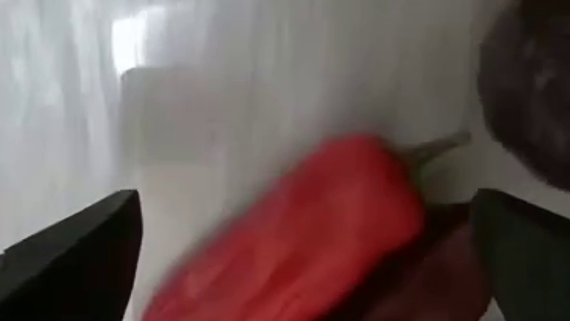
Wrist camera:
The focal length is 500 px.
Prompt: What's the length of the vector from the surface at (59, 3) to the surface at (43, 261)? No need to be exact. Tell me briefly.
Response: Estimated: 118 mm.

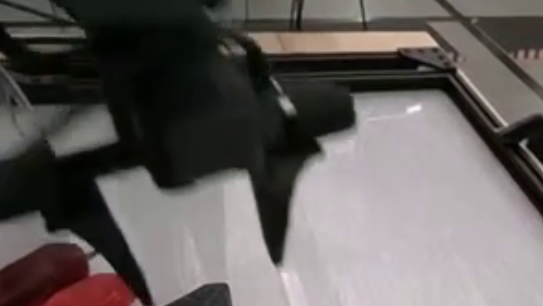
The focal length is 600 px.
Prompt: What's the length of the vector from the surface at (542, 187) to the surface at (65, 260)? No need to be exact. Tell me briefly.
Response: Estimated: 416 mm.

